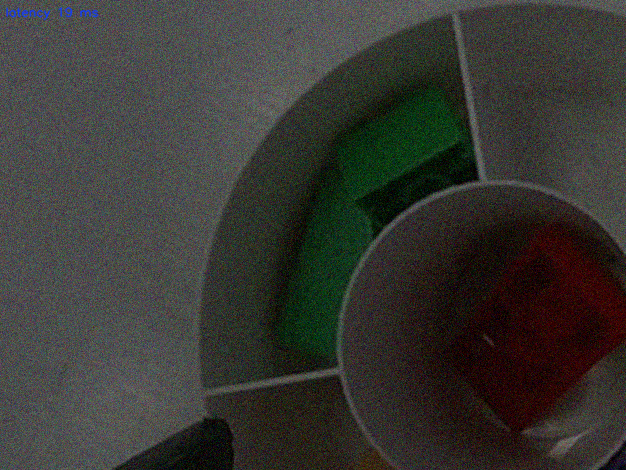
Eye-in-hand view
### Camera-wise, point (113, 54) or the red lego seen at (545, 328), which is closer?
the red lego seen at (545, 328)

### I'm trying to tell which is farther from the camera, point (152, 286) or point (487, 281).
point (152, 286)

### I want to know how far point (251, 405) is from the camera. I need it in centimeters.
22.1 cm

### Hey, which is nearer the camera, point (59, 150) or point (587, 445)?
point (587, 445)

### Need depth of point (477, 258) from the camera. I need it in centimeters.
20.5 cm

